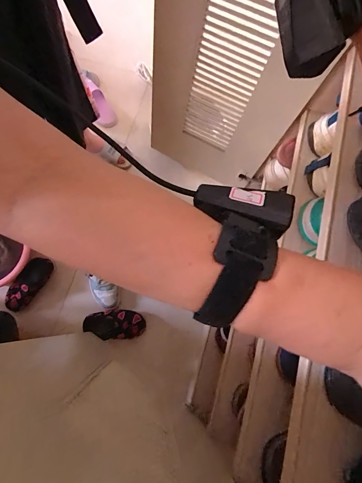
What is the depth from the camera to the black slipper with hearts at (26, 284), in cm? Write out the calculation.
Edges: (48, 258), (8, 310)
Actual size parallel to the image plane ≈ 21.6 cm
Size in pixels = √((48 − 8)² + (310 − 258)²) = 66 px
Focal length ≈ 290 px
Depth = focal length × actual size / size in pixels = 290 × 21.6 / 66 = 94.9 cm
